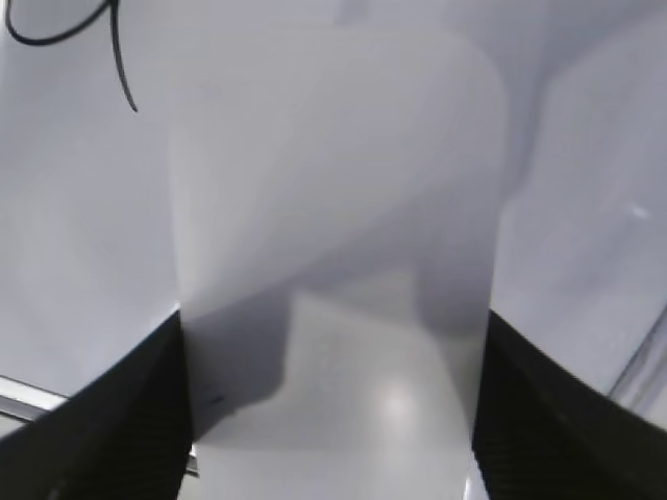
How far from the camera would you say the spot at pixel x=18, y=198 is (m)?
0.216 m
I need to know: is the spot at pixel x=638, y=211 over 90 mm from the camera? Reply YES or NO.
YES
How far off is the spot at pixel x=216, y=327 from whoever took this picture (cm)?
9.9 cm
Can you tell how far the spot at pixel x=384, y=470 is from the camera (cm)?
11.1 cm
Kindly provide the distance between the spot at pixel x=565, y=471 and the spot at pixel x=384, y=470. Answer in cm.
5.0 cm
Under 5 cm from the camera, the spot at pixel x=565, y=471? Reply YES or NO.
NO
